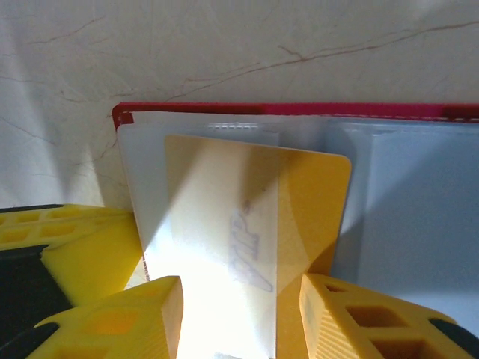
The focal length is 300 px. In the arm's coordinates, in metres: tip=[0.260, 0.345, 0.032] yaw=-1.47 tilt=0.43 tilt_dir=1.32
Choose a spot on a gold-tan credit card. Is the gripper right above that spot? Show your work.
Gold-tan credit card: at (251, 217)
Spot straight below the gripper: (249, 277)
Gap right in the picture ~ 0.001 m
Gap up in the picture ~ 0.024 m
Picture right, in the arm's axes = (cos(yaw), sin(yaw)) = (cos(-1.47), sin(-1.47)) = (0.101, -0.995)
Picture up, in the arm's axes = (-sin(yaw), cos(yaw)) = (0.995, 0.101)
Move = gap right * picture right + gap up * picture up = 0.001 * (0.101, -0.995) + 0.024 * (0.995, 0.101) = (0.024, 0.001) m
New position = tip + move = (0.260, 0.345) + (0.024, 0.001) = (0.284, 0.346) m
Length of the move = sqrt(0.024**2 + 0.001**2) = 0.024 m
Lined up (within 0.02 m)? 0.024 >= 0.02, so no
